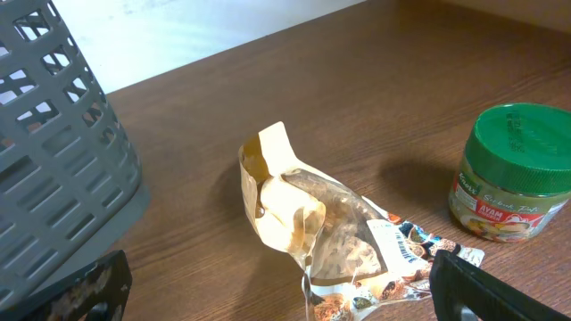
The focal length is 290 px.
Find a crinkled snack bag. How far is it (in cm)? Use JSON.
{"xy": [363, 253], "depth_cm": 18.9}
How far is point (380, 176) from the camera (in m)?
0.29
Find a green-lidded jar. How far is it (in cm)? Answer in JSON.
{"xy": [510, 192], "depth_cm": 18.3}
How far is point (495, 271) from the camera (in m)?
0.21
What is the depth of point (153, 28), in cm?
51.4
